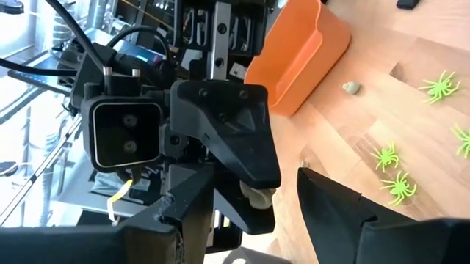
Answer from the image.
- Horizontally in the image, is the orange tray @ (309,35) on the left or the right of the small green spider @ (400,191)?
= left
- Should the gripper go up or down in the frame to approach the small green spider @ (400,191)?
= down
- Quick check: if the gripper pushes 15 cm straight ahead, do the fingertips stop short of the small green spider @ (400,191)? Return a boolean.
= False
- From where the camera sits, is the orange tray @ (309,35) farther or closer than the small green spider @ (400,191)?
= farther
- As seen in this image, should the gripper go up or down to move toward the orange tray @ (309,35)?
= up
